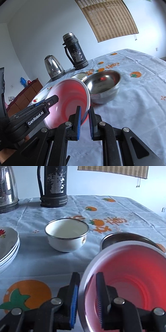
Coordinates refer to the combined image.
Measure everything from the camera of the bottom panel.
The enamel bowl near (67, 234) less wide than 20 centimeters? Format: JSON
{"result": true}

what depth is the enamel bowl near (67, 234) at
[centimeters] Format: JSON
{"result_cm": 35.0}

